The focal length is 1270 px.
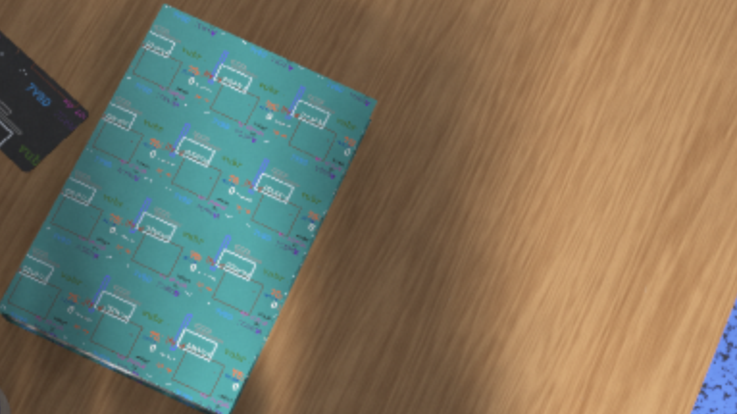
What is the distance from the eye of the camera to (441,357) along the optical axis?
75.8 centimetres

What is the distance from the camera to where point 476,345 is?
0.763m

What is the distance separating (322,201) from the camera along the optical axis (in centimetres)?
74.1

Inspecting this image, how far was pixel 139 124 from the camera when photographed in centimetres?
74.2
